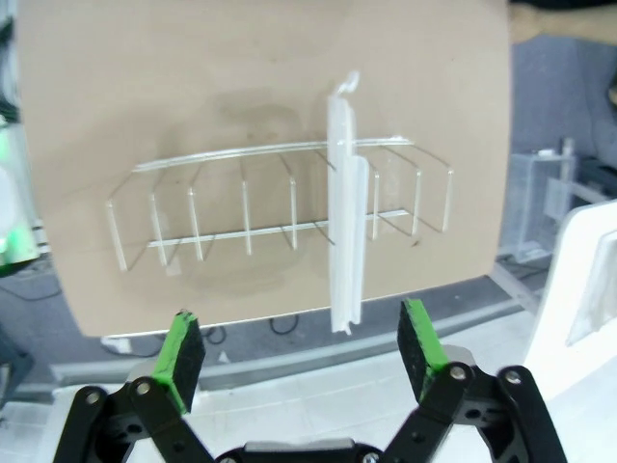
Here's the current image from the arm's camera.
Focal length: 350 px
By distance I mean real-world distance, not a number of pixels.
<question>Compute the norm of the vector from the spot at (28, 289) to the spot at (585, 402). No need to be exact.</question>
<answer>Around 2.6 metres, point to point.</answer>
<question>Compute the norm of the vector from the spot at (273, 250) to the spot at (513, 47). No need to be exact.</question>
<answer>Around 1.5 metres, point to point.</answer>
<question>Compute the norm of the vector from the spot at (238, 360) to the spot at (583, 365). No need to be exact.</question>
<answer>Around 1.4 metres, point to point.</answer>
<question>Where along the depth axis is the spot at (583, 365), counting from the camera? No need to be exact.</question>
<answer>Its depth is about 0.7 metres.</answer>
